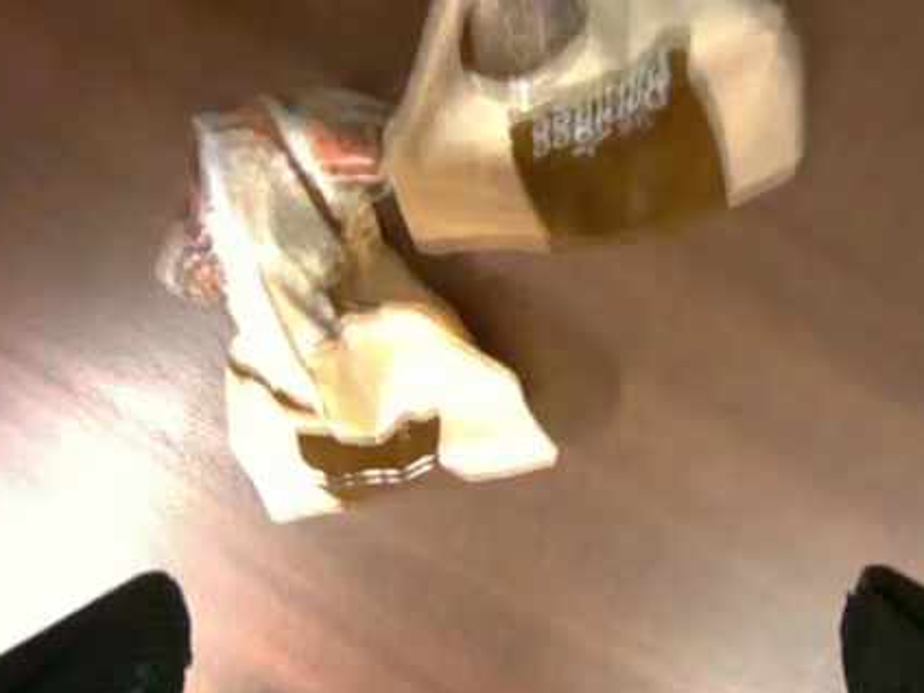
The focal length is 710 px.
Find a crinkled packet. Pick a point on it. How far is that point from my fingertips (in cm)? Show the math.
Where the fingertips would meet: pixel (527, 611), depth ≈ 9.5 cm
Crinkled packet: pixel (370, 398), depth ≈ 28.8 cm
Ahead = object depth − fingertip depth = 28.8 − 9.5 = 19.3 cm
Right of the fingertips ≈ -6.6 cm
Down from the fingertips ≈ -1.8 cm
Total distance = √(ahead² + right² + down²) = √(19.3² + (-6.6)² + (-1.8)²) = 20.5 cm
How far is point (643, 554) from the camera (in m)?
0.32
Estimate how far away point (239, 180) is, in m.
0.23
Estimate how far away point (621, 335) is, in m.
0.30
